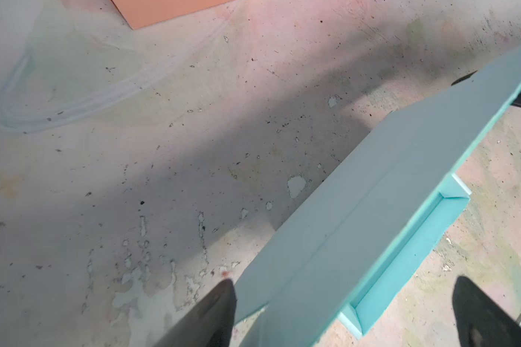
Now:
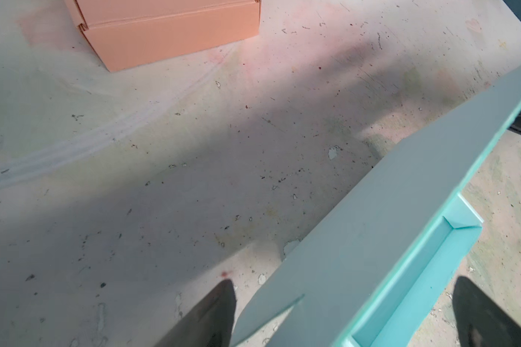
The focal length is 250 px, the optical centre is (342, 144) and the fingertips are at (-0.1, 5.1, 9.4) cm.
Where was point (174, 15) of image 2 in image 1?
out of view
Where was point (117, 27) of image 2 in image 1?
out of view
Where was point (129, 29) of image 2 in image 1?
out of view
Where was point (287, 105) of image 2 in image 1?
[290, 58]
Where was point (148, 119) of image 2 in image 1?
[167, 71]
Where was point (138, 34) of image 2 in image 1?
out of view
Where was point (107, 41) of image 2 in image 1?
out of view
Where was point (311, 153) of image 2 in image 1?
[312, 101]
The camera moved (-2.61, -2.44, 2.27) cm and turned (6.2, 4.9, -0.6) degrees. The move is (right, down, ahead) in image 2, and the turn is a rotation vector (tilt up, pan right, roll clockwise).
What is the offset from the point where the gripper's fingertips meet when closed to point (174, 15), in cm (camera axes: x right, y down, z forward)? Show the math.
Same point in image 1: out of view, so can't triangulate
Depth ≈ 22.8 cm
Right of the camera ≈ -15.3 cm
Down from the camera ≈ -11.0 cm
Offset = (right, down, depth) - fingertips = (-15.3, -11.0, 22.8) - (-0.1, 5.1, 9.4) = (-15.2, -16.1, 13.4) cm
Would closing now pinch that exact spot? no
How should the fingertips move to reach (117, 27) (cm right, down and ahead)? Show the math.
Same point in image 1: out of view, so can't triangulate
Depth ≈ 20.9 cm
Right of the camera ≈ -18.7 cm
Down from the camera ≈ -9.2 cm
Offset = (right, down, depth) - fingertips = (-18.7, -9.2, 20.9) - (-0.1, 5.1, 9.4) = (-18.6, -14.3, 11.5) cm
Would closing now pinch that exact spot? no
